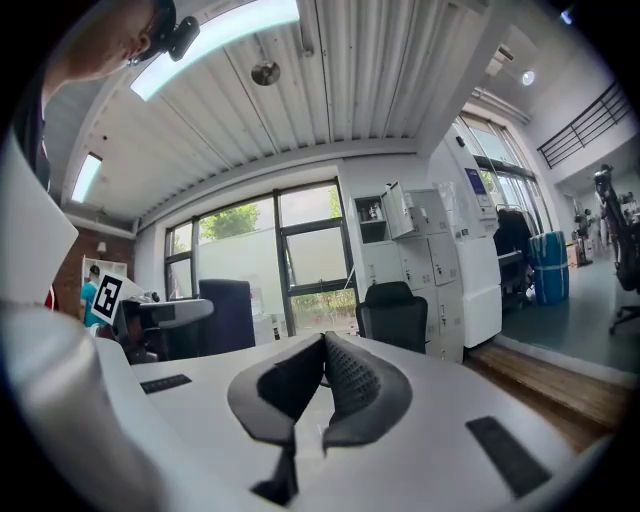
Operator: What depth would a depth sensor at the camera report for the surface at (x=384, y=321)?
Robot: About 1.07 m.
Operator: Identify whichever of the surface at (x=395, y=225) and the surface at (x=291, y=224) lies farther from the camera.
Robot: The surface at (x=291, y=224).
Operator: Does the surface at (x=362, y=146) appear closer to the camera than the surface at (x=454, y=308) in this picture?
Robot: No.
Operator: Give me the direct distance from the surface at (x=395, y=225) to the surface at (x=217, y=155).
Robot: About 2.40 m.
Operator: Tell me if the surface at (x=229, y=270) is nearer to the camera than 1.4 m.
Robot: No.
